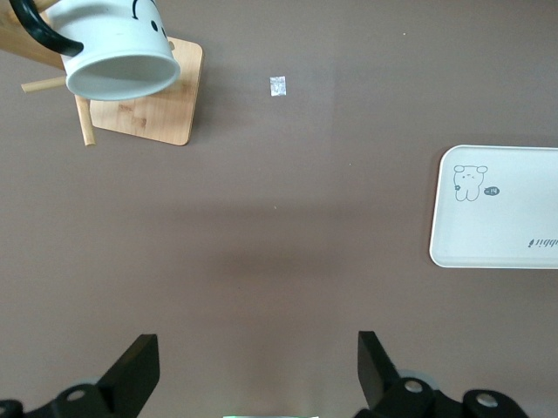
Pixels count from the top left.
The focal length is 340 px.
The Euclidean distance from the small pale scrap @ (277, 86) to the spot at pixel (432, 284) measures 45 cm.
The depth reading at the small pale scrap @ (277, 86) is 54 cm.
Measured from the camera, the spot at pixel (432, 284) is 62 cm away.
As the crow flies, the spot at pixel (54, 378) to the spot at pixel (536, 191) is 96 cm.
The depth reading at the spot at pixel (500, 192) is 59 cm.
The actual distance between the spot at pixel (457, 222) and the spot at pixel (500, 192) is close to 9 cm.
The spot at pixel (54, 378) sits 65 cm from the camera.
